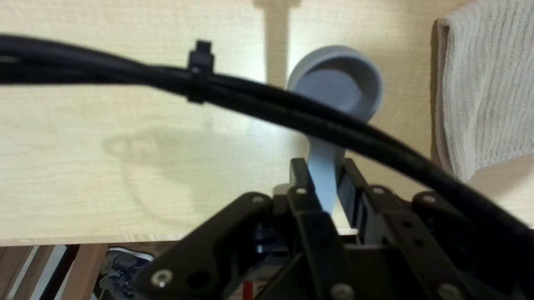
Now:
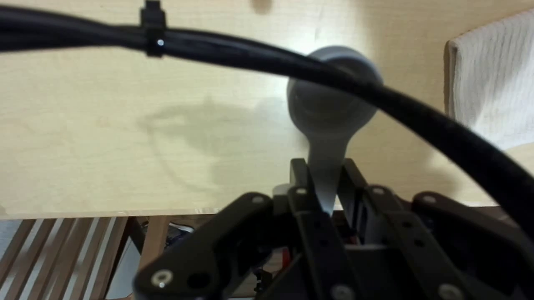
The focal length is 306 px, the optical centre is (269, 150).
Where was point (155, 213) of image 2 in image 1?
[70, 243]
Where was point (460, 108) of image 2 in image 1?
[450, 107]
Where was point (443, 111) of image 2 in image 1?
[428, 112]
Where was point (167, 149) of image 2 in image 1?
[78, 157]
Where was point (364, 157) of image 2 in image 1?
hidden
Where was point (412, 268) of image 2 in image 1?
on the gripper
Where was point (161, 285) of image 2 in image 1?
on the gripper
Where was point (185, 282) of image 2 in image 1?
on the gripper
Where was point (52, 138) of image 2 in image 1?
out of view
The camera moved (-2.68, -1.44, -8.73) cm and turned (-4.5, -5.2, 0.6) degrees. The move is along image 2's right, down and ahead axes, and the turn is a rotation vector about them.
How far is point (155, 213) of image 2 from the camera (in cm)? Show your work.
Same point in image 1: (70, 243)
Lens distortion: small
Corrected for the turn = (70, 243) rotated by (4.5, 5.2, -0.6) degrees = (112, 215)
Parallax in x = 112 − 155 = -43 px
Pixels from centre = 112 − 269 = -157 px
Depth = (focal length × move right − pixels from centre × move ahead) / parallax = (306 × (-2.68) − (-157) × (-8.73)) / (-43) = (-820.08 − 1370.61) / (-43) = -2190.69 / (-43) = 50.9 cm
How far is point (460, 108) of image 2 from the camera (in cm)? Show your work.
Same point in image 1: (450, 107)
Lens distortion: small
Corrected for the turn = (450, 107) rotated by (4.5, 5.2, -0.6) degrees = (492, 76)
Parallax in x = 492 − 460 = 32 px
Pixels from centre = 492 − 269 = 223 px
Depth = (focal length × move right − pixels from centre × move ahead) / parallax = (306 × (-2.68) − 223 × (-8.73)) / 32 = (-820.08 − (-1946.79)) / 32 = 1126.71 / 32 = 35.2 cm
